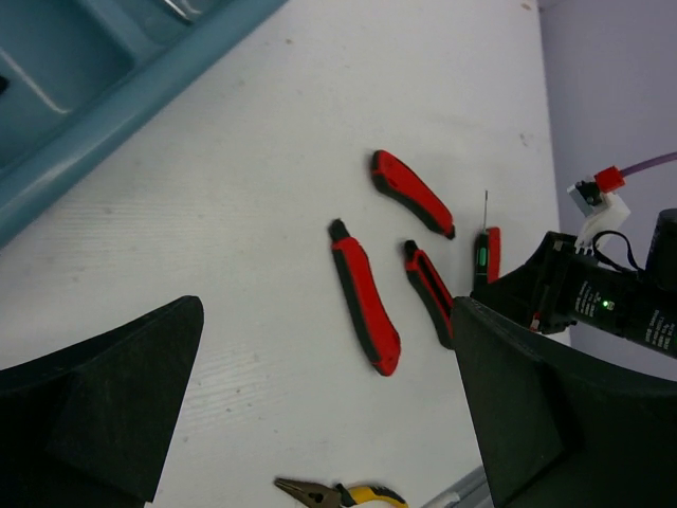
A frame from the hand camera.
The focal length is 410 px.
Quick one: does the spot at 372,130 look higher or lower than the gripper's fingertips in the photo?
Higher.
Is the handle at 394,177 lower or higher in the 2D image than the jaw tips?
Higher.
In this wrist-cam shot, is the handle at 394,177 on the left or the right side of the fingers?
Right.
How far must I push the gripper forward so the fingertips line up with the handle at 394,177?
9.9 inches.
